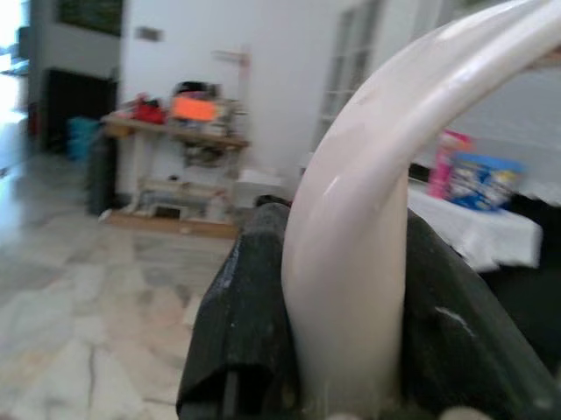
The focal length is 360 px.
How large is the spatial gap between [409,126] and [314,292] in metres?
0.042

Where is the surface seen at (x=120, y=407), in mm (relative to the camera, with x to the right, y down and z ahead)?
(-427, 544, 954)

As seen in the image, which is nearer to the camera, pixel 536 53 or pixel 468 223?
pixel 536 53

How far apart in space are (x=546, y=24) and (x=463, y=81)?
17 millimetres

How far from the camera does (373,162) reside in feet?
0.254

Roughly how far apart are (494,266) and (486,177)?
0.271 meters

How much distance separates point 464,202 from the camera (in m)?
1.055

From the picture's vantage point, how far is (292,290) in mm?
61

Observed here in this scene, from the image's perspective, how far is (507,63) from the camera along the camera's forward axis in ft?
0.241

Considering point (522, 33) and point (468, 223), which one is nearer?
point (522, 33)

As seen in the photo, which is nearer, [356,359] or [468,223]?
[356,359]

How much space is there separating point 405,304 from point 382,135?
0.037 metres

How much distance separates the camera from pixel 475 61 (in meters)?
0.071

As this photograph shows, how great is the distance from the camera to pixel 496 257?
91.7 centimetres

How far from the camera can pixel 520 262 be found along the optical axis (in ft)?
3.072

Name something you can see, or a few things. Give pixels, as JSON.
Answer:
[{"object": "cream dustpan handle", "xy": [351, 288]}]

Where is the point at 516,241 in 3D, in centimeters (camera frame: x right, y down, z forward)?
(62.3, 9.3, 92.8)

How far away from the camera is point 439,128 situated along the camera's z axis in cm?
7.7
